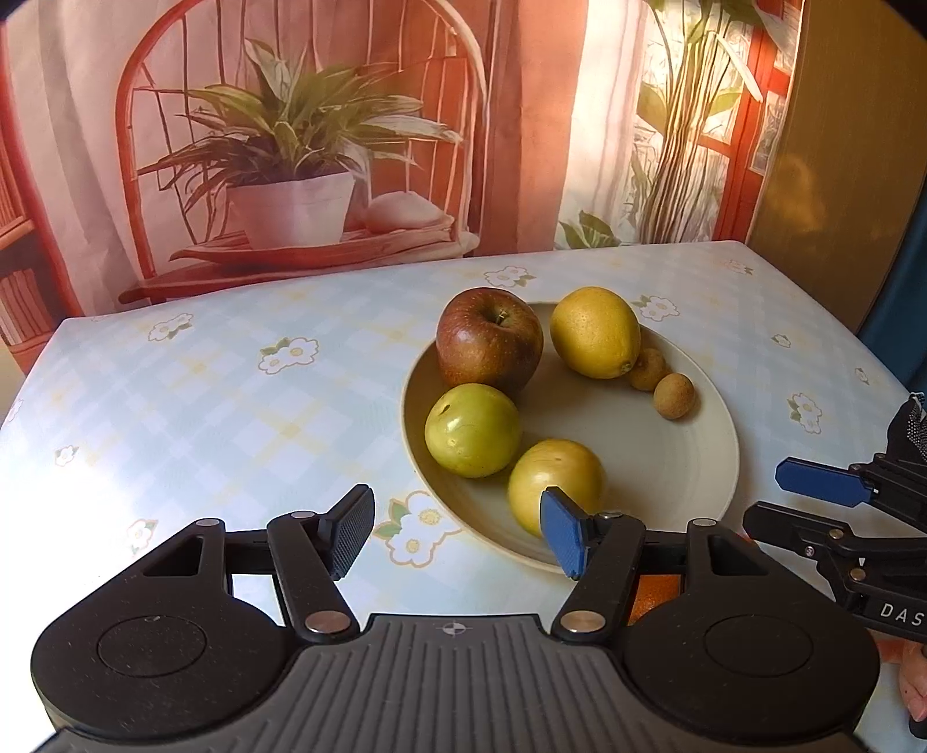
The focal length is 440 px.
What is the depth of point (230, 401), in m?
0.26
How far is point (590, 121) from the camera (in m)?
0.43
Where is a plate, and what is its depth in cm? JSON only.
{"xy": [671, 471], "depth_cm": 22.4}
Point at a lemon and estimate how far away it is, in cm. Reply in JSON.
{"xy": [594, 328], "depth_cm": 24.5}
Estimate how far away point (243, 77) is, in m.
0.30
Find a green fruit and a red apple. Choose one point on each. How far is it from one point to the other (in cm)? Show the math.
Green fruit: pixel (471, 427), depth ≈ 19.2 cm
Red apple: pixel (491, 336), depth ≈ 22.2 cm
Gap in the image plane ≈ 4.6 cm
Depth gap = 22.2 - 19.2 = 3.0 cm
Total distance = √(gap in the image plane² + depth gap²) = √(4.6² + 3.0²) = 5.5 cm
